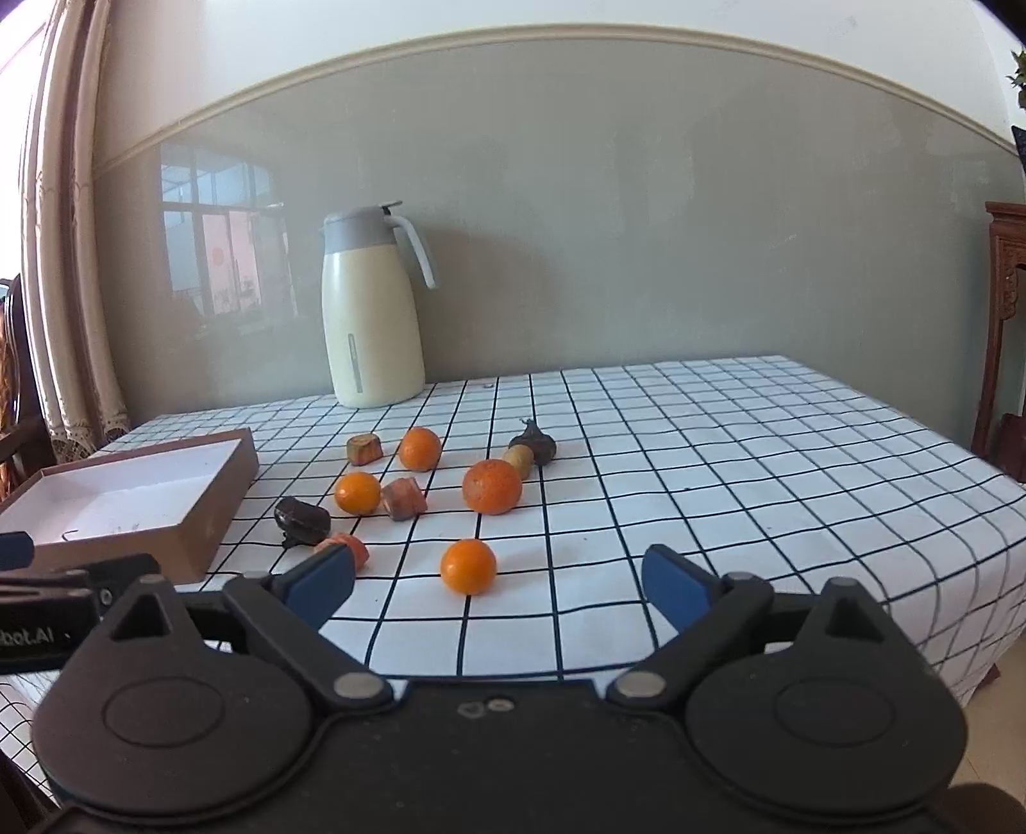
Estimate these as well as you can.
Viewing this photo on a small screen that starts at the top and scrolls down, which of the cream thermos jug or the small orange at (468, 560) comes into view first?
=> The cream thermos jug.
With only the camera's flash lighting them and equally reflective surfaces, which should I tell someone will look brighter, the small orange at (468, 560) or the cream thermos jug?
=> The small orange.
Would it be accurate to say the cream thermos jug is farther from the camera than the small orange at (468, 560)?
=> Yes.
